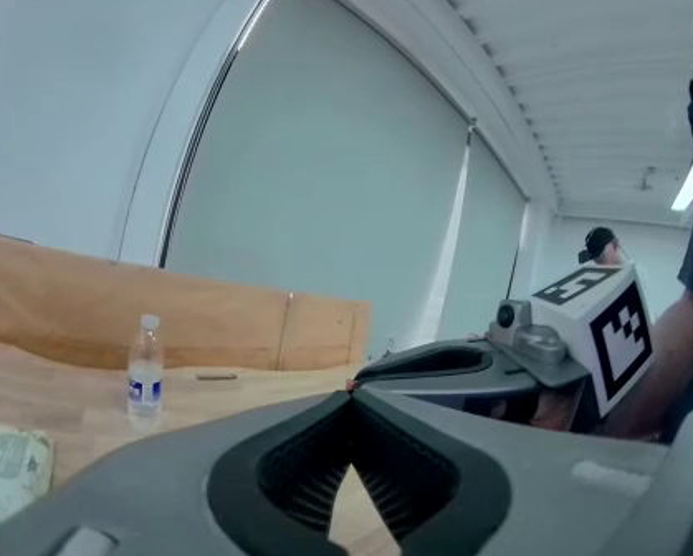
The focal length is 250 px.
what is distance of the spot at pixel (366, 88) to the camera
Along the camera's viewing axis, the spot at pixel (366, 88) is 114.9cm out.
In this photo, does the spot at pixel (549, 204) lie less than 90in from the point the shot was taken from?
No
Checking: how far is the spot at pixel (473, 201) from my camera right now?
The distance from the camera to the spot at pixel (473, 201) is 194.8cm.
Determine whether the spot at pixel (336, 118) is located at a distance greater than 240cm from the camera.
No
